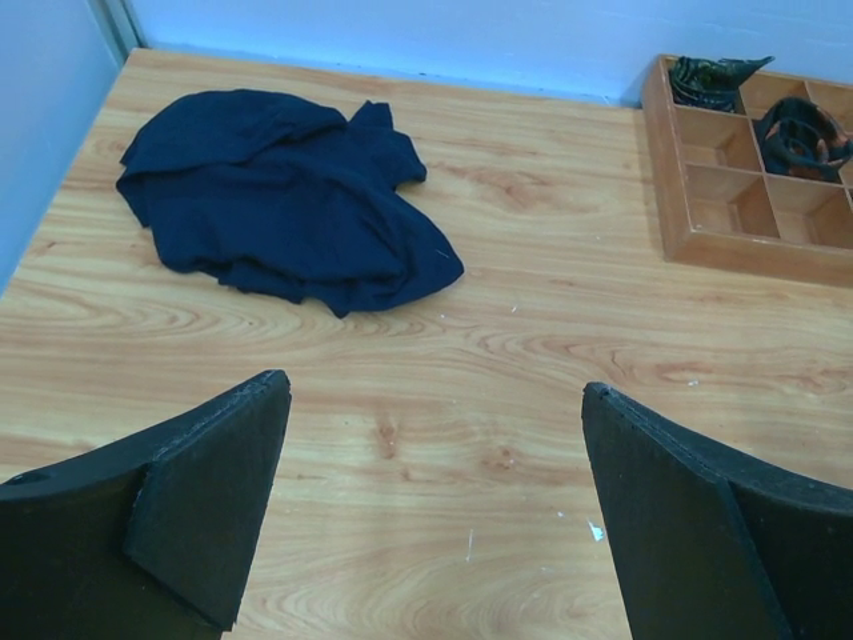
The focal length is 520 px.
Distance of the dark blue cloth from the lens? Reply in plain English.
That's 43.9 centimetres.

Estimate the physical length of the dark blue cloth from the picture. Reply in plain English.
About 26.8 centimetres, I think.

